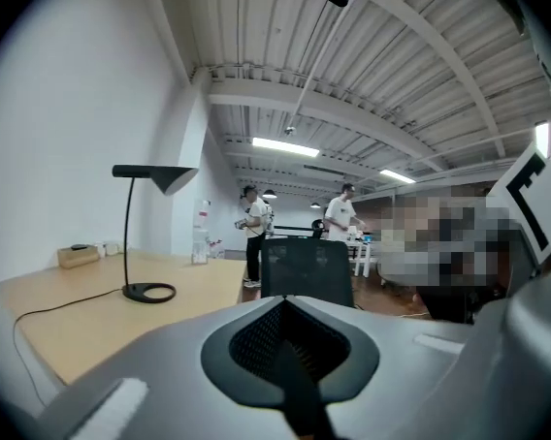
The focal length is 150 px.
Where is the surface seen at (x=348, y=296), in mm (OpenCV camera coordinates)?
(375, 389, 644)

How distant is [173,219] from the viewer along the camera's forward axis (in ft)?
4.216

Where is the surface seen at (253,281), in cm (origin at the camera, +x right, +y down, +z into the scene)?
(-37.2, 103.2, 232.2)

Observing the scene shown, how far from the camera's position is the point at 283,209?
5.175 metres

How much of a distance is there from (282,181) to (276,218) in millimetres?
1306

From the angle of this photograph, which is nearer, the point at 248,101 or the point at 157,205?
the point at 157,205

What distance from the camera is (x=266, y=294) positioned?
24.46 inches

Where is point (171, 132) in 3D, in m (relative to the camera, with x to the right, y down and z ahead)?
(-1.095, -0.933, 1.248)

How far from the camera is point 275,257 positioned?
2.317 ft

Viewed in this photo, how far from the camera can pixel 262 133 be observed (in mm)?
2984

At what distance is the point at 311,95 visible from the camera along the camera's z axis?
1.684 metres

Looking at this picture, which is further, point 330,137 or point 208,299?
point 330,137

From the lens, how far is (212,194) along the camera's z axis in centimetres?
323.3

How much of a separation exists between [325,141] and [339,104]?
1.309m

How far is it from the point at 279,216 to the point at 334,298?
4.535 meters

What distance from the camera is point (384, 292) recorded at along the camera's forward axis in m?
2.012

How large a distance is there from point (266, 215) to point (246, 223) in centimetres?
31.5

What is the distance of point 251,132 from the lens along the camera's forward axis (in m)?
2.970

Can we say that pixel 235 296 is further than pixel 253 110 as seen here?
No

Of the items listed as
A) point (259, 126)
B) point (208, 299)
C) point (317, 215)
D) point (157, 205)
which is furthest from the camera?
point (317, 215)

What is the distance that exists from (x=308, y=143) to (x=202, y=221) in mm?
2886

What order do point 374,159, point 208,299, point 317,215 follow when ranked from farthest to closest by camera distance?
1. point 317,215
2. point 374,159
3. point 208,299

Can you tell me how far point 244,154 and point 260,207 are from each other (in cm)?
203.7
